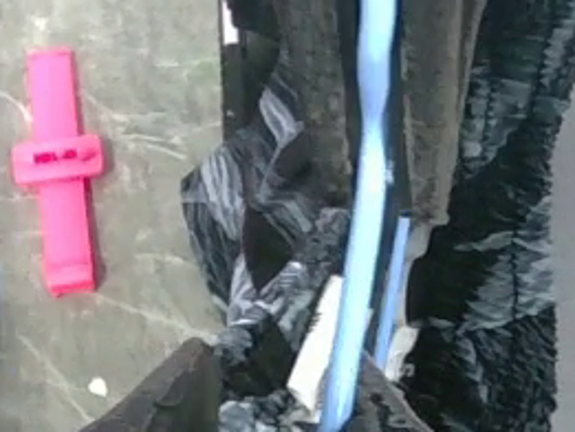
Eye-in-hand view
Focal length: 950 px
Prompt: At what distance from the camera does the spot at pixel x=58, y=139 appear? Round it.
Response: 22 inches

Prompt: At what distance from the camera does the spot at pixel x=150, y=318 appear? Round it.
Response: 21 inches

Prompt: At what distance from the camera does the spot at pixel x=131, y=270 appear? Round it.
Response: 21 inches

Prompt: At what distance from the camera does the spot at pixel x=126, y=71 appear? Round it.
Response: 24 inches

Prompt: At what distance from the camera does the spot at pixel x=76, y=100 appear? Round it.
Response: 23 inches

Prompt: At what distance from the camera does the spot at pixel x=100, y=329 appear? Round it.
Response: 21 inches

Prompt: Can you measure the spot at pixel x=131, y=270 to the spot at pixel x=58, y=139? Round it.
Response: 4 inches

